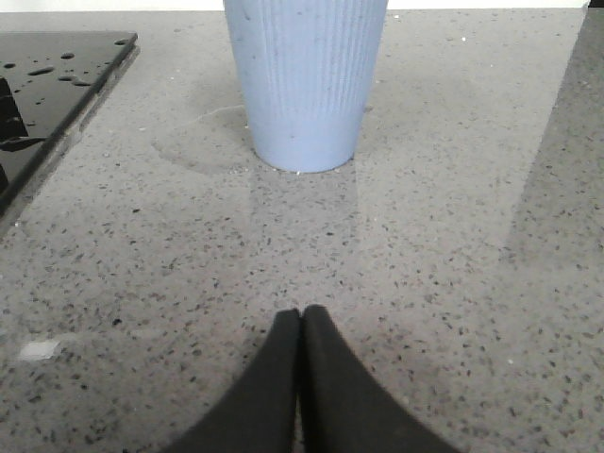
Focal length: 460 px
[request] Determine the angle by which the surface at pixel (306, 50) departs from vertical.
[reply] 9°.
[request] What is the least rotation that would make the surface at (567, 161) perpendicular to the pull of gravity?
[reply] 0°.
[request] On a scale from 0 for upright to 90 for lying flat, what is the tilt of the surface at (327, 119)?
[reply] 8°.
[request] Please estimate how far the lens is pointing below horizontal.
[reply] 38°.
